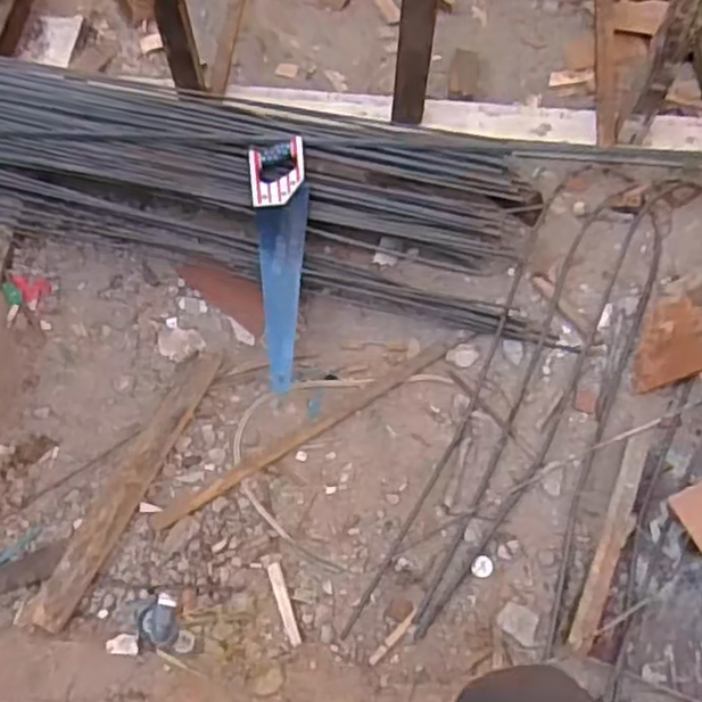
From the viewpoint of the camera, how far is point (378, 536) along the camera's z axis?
148.5 centimetres

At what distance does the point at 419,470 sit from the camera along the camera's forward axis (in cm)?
153.5

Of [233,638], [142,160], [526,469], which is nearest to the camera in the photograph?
[233,638]

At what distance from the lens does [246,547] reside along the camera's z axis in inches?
58.45

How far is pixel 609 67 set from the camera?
187.0 cm

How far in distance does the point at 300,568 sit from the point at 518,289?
75.9cm

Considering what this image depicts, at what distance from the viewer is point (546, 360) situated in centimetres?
162.4

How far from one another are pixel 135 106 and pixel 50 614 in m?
1.126

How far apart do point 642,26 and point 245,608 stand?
1.726 m

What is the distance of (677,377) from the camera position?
1.549 meters

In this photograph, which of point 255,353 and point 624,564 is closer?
point 624,564

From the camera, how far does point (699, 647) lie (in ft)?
4.363

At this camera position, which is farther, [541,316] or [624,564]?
[541,316]

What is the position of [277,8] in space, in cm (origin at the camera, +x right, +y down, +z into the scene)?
(-20.8, -96.0, 215.6)

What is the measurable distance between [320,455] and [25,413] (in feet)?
2.064

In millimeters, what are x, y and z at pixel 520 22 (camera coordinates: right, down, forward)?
(459, -890, 2097)

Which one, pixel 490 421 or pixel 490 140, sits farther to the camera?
pixel 490 140

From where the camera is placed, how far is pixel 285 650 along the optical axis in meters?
1.377

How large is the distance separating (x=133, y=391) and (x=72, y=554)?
0.358 meters

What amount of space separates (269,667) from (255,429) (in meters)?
0.466

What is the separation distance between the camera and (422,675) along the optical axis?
1.351 metres

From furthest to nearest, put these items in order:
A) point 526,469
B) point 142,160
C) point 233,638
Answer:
point 142,160 → point 526,469 → point 233,638

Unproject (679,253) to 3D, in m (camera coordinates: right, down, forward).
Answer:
(0.744, -0.221, 1.754)
